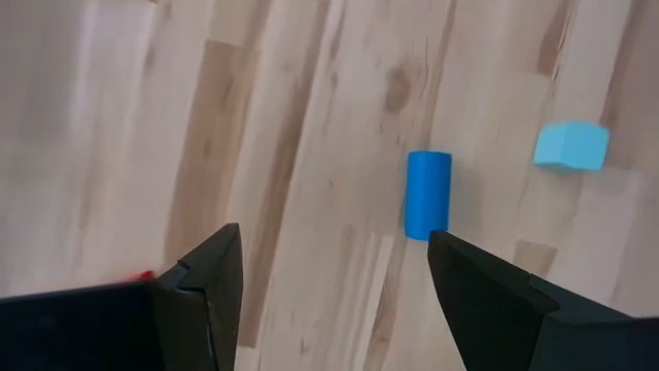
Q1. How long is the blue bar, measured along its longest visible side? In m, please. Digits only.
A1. 0.063

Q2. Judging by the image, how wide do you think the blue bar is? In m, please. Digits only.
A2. 0.030

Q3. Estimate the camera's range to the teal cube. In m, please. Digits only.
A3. 0.233

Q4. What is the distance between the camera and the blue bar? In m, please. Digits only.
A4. 0.233

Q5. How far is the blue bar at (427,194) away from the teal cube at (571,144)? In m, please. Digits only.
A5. 0.108

